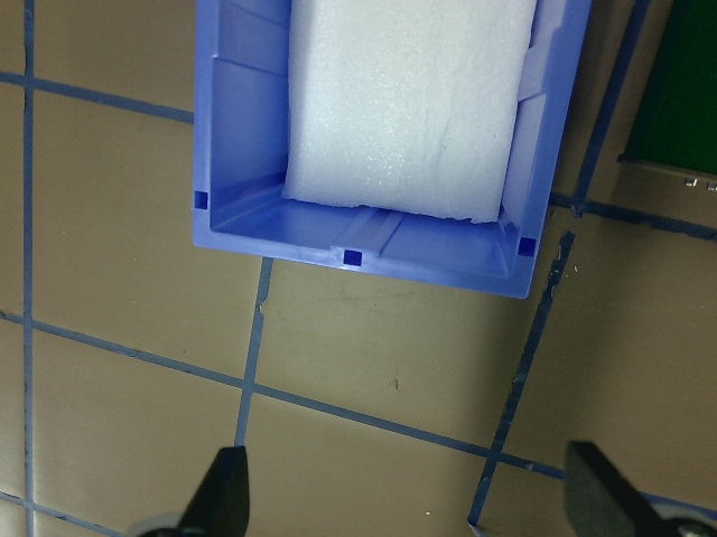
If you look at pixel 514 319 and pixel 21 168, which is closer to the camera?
pixel 514 319

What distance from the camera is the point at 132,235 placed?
479 millimetres

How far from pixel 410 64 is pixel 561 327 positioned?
0.800ft

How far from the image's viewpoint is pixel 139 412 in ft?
1.76

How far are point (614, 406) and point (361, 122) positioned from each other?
1.052 ft

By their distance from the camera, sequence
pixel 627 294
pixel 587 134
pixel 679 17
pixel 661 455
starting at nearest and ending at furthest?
1. pixel 679 17
2. pixel 587 134
3. pixel 627 294
4. pixel 661 455

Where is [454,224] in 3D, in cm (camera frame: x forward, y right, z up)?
(39.1, 6.9, 3.3)

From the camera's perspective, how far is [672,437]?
0.44 meters

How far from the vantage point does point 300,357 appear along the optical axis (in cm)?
48.5

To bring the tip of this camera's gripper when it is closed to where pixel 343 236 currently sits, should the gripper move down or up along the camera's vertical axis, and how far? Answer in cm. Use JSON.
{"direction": "up", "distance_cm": 7.8}

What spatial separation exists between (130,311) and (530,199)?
39.5 cm

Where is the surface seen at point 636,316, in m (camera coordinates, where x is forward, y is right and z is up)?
(0.419, 0.222, -0.039)

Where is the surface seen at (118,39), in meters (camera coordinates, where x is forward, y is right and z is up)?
(0.428, -0.203, 0.189)

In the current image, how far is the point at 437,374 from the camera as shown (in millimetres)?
465

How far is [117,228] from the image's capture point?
18.87 inches

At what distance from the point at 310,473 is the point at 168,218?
0.936 ft

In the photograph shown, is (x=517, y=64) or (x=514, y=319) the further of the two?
(x=514, y=319)

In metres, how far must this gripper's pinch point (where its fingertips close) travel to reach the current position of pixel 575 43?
0.21

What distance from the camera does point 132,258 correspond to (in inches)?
19.12

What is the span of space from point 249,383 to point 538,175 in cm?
34.5

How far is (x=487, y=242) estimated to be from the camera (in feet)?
1.17

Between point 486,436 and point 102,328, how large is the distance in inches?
15.21

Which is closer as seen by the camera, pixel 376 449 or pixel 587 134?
pixel 587 134

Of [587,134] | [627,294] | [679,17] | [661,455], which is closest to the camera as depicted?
[679,17]

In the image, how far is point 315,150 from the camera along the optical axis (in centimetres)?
39.5

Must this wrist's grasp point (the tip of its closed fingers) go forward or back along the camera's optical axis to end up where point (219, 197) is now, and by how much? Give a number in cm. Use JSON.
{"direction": "forward", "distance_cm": 16.2}

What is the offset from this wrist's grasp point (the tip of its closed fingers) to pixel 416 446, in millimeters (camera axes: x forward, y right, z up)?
(331, 38, -112)
